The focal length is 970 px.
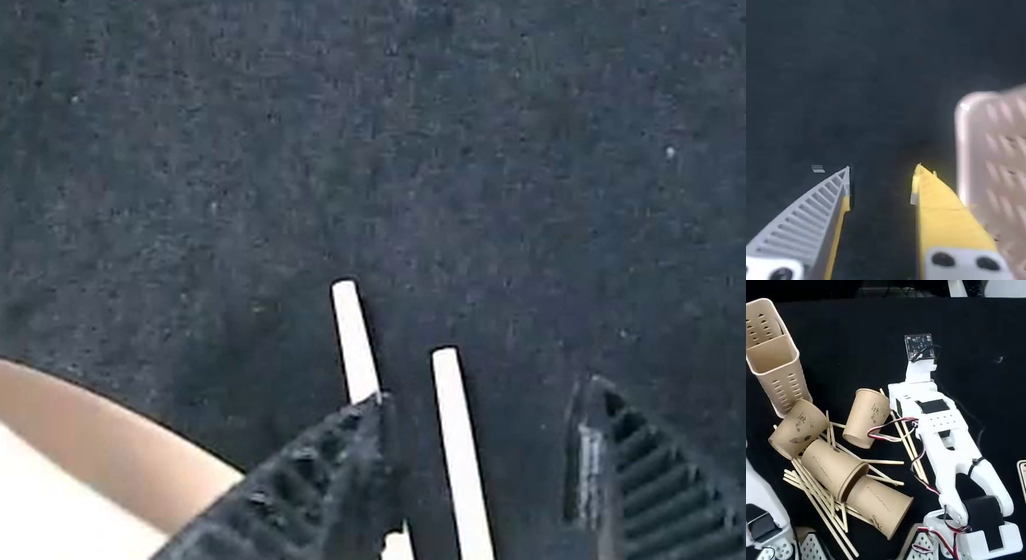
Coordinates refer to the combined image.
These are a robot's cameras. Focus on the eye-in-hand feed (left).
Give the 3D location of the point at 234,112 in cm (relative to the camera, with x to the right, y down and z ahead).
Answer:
(-2.9, -3.5, 20.8)

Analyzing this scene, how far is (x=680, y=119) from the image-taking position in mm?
188

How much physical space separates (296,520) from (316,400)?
82mm

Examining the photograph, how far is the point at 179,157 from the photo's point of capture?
8.18 inches

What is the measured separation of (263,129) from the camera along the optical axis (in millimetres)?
206

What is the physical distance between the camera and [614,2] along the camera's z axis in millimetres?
196

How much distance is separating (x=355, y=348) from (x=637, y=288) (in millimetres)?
56

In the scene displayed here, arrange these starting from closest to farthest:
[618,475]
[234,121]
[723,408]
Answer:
[618,475], [723,408], [234,121]

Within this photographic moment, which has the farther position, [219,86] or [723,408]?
[219,86]

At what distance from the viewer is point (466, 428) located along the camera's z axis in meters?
0.182

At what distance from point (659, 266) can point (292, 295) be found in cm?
7.2

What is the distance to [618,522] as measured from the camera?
106 millimetres

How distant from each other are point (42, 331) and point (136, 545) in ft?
0.315

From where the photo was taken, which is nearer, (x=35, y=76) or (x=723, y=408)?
(x=723, y=408)

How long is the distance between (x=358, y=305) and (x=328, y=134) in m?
0.037

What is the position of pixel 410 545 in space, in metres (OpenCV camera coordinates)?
(0.007, 0.049, 0.180)

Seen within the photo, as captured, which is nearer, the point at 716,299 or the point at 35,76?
the point at 716,299

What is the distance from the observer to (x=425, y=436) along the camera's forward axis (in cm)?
18.4

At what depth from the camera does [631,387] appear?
7.03 inches

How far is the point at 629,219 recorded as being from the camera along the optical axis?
186 millimetres

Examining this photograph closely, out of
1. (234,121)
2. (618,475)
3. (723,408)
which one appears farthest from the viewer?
(234,121)

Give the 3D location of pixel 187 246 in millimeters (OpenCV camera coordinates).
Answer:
(-37, -7, 203)

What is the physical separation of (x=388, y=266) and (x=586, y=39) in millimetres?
61
